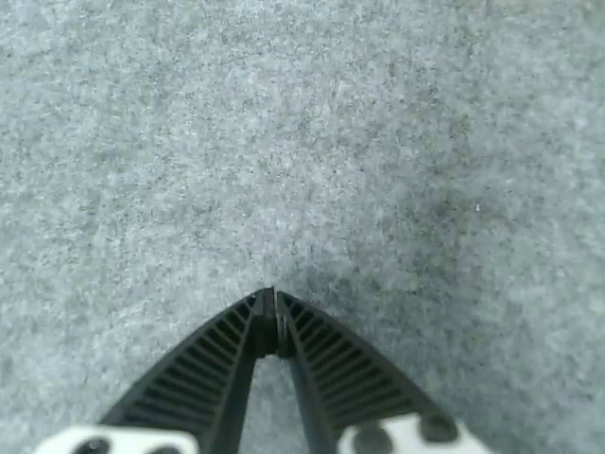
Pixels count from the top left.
How far into the scene is the spot at pixel column 147, row 154, counting from the camera?
A. 174 millimetres B. 747 millimetres C. 360 millimetres
A. 174 millimetres
does the spot at pixel column 337, row 144 sit further than 240 millimetres away from the lens
A. Yes B. No
B. No
Let me check the distance from the spot at pixel column 317, row 112 to the spot at pixel column 147, row 154.
A. 50 millimetres B. 72 millimetres C. 35 millimetres
B. 72 millimetres
